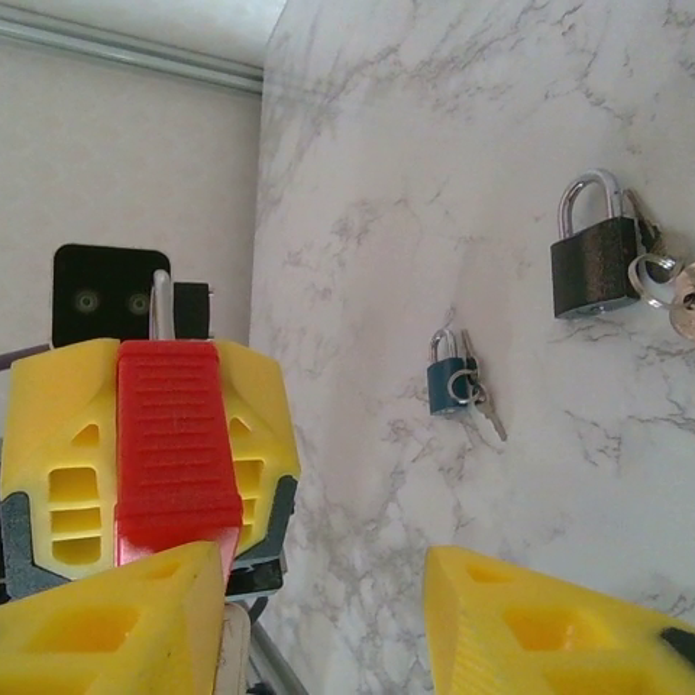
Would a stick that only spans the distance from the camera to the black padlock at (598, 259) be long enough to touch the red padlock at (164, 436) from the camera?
Yes
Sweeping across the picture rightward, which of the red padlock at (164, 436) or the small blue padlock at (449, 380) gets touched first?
The red padlock
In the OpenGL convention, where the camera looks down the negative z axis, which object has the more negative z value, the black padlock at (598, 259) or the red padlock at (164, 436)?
The black padlock
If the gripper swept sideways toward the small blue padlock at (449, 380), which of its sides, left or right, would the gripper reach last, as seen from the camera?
Right
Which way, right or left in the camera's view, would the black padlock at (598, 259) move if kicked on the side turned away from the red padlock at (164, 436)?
Left
